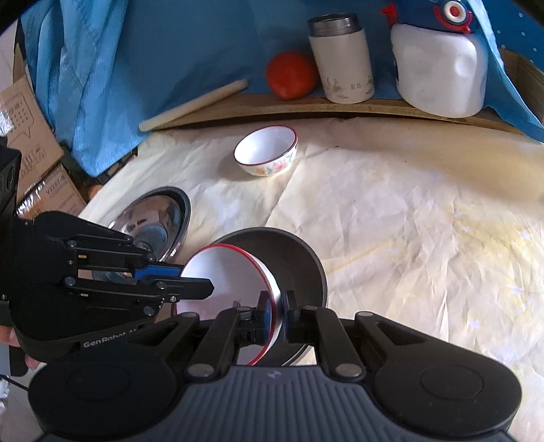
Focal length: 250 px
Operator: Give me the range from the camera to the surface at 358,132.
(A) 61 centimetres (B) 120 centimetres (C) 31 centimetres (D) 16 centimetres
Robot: C
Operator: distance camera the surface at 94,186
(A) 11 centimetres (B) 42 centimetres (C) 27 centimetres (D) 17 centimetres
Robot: B
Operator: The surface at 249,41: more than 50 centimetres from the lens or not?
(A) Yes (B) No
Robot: B
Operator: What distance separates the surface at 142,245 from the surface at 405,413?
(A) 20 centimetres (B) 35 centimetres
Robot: B
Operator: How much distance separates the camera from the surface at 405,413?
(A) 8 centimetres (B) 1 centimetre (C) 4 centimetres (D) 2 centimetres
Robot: C
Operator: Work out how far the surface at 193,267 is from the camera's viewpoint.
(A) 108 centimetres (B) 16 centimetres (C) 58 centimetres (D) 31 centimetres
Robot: B
